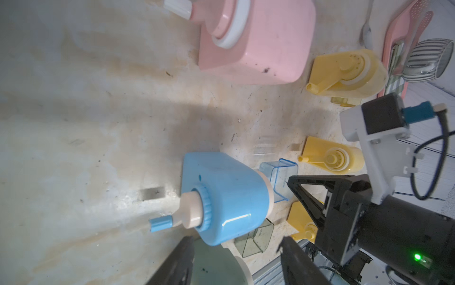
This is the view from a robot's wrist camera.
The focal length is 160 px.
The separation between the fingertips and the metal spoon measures 43 cm.
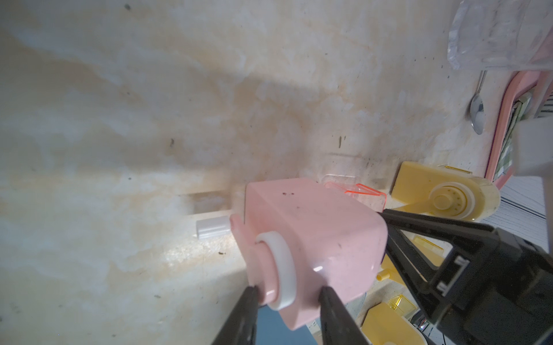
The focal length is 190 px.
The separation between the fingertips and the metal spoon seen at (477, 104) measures 38 cm.
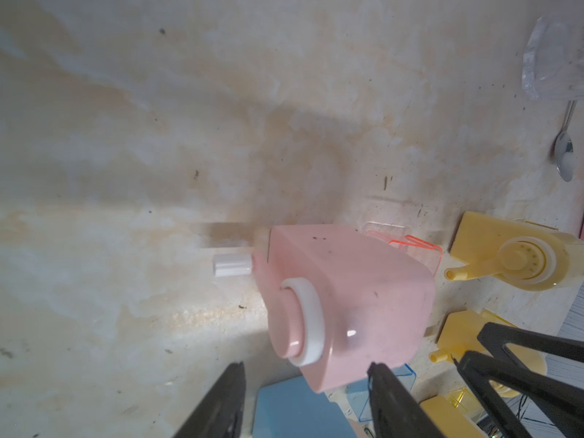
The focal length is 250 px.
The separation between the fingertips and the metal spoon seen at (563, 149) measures 39 cm.
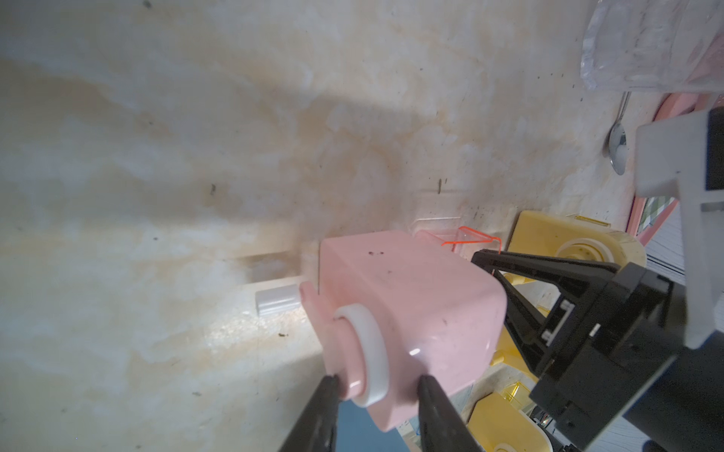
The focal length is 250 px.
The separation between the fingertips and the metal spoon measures 37 cm.
